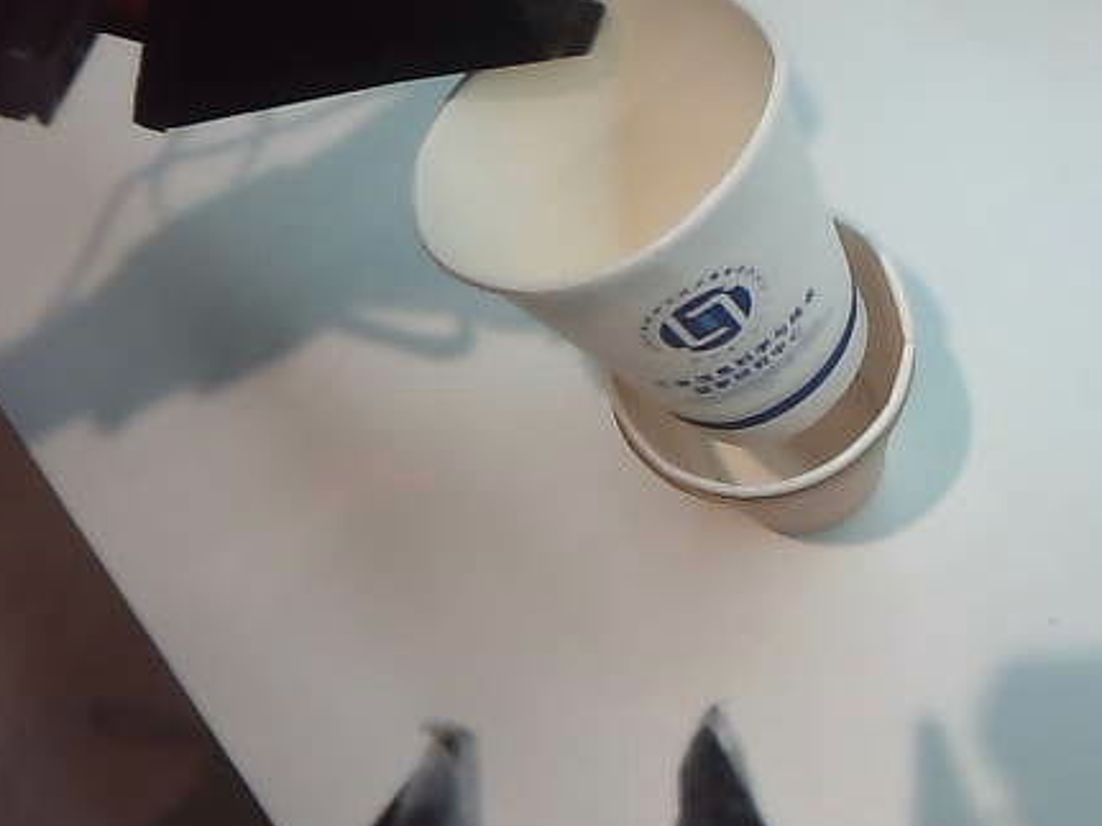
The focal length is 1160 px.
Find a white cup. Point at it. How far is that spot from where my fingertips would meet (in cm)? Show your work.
Where the fingertips would meet: at (586, 735), depth: about 9.6 cm
White cup: at (625, 185), depth: about 25.2 cm
Ahead = object depth - fingertip depth = 25.2 - 9.6 = 15.6 cm
Right of the fingertips: about -0.6 cm
Down from the fingertips: about -5.8 cm
Distance = sqrt(ahead^2 + right^2 + down^2) = sqrt(15.6^2 + (-0.6)^2 + (-5.8)^2) = 16.7 cm
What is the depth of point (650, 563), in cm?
36.3
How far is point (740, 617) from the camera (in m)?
0.351
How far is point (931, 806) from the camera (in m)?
0.321
